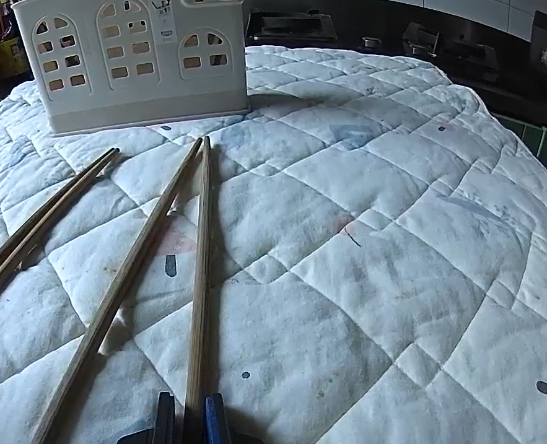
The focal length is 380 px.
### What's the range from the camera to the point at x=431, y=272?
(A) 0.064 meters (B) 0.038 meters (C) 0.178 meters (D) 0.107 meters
C

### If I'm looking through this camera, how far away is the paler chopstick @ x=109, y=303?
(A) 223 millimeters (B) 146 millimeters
B

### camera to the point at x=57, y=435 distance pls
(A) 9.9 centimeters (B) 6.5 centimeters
A

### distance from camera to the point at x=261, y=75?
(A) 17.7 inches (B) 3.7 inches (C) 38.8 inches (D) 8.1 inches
A

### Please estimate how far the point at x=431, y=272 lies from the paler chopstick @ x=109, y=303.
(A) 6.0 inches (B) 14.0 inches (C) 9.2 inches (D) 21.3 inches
A

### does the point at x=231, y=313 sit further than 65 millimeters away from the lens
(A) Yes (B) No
A

